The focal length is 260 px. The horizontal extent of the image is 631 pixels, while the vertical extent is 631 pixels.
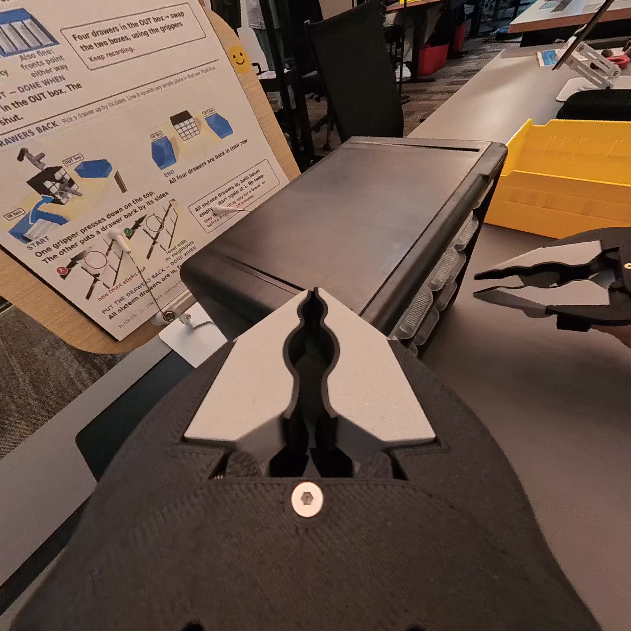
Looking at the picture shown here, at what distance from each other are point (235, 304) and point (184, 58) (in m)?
0.281

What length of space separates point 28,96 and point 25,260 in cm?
12.5

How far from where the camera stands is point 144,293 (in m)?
0.271

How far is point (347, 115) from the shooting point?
33.22 inches

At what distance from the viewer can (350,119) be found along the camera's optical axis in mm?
857

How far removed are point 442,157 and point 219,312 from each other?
235 mm

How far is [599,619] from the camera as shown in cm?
19.6

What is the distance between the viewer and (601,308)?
0.226 meters

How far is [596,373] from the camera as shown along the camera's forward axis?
0.988 ft

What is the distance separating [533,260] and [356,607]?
0.331 m

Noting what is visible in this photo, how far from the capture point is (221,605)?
39 mm

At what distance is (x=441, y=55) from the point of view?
11.699 feet

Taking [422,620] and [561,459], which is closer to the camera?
[422,620]

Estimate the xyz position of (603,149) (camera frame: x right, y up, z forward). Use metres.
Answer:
(0.508, 0.293, 0.466)

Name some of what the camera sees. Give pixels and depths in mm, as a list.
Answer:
- yellow bin [563,191]: 385 mm
- instruction board [119,153]: 245 mm
- black cabinet [358,211]: 204 mm

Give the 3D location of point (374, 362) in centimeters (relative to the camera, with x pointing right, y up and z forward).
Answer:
(1.9, -1.5, 8.7)

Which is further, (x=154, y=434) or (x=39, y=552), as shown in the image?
(x=39, y=552)

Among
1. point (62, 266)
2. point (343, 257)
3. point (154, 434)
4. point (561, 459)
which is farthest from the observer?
point (561, 459)
